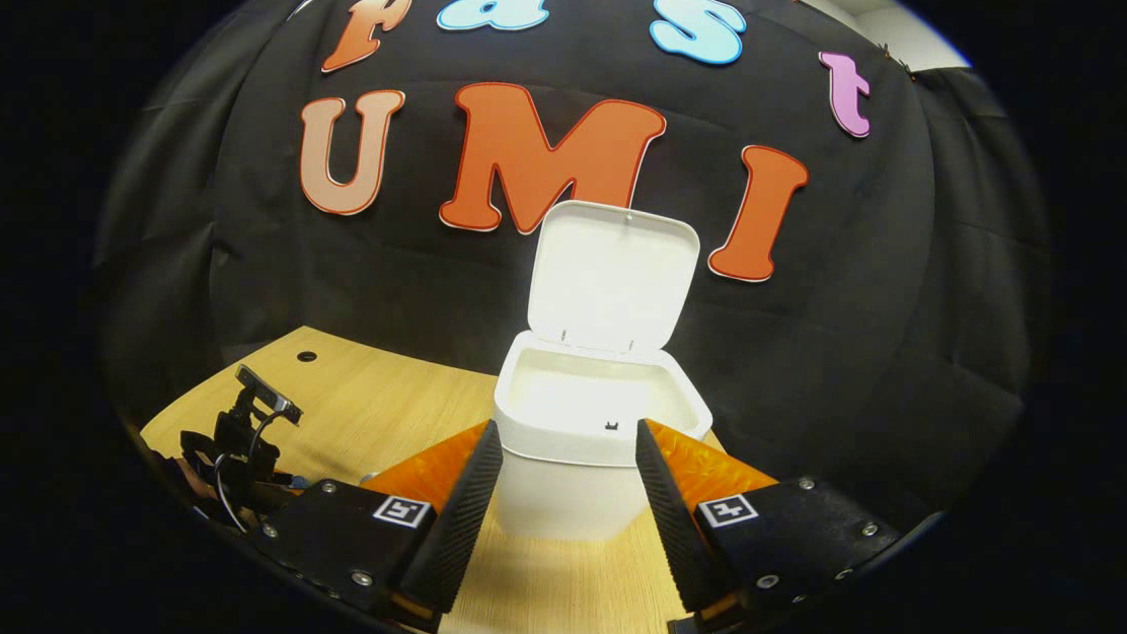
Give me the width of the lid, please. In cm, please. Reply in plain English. Maybe 18.7 centimetres.
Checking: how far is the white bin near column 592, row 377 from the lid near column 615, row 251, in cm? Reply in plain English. Close to 19.1 centimetres.
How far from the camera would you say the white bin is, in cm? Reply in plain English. Depth: 41.7 centimetres.
